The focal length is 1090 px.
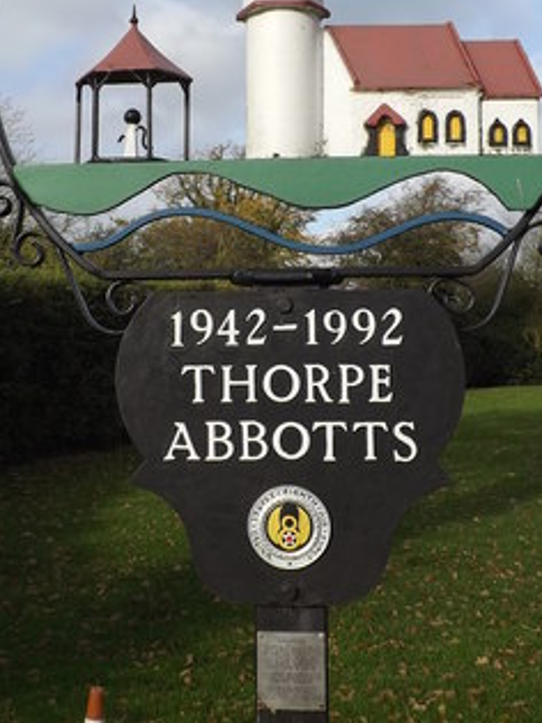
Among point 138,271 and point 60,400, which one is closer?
point 138,271

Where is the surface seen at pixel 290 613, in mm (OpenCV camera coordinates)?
(53, 706, 3151)

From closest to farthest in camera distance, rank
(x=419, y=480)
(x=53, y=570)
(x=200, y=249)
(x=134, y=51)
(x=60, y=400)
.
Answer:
(x=419, y=480), (x=134, y=51), (x=53, y=570), (x=60, y=400), (x=200, y=249)

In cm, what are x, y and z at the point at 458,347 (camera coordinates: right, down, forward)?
(52, -4, 303)

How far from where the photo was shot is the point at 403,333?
3.10 metres

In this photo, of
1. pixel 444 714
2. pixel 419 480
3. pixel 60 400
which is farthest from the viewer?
pixel 60 400

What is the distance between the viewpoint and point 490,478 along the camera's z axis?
1568cm

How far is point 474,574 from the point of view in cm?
1071

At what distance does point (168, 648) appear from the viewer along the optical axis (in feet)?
27.4

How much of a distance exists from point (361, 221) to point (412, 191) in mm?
1282

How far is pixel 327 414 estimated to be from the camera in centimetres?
310

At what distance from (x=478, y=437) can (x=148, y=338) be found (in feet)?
56.3

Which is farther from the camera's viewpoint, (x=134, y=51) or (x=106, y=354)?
(x=106, y=354)

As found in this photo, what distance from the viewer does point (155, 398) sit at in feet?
10.3

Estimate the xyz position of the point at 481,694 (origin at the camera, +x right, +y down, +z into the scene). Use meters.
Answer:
(1.40, 2.21, 7.57)

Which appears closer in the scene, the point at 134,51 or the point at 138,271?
the point at 138,271

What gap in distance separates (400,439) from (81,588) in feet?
24.6

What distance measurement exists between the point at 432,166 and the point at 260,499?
1082 mm

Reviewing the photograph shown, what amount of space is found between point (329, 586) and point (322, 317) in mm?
751

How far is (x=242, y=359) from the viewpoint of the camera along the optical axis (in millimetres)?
3110

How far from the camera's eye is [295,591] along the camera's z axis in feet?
10.3

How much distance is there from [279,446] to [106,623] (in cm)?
632

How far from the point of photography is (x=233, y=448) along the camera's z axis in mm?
3111
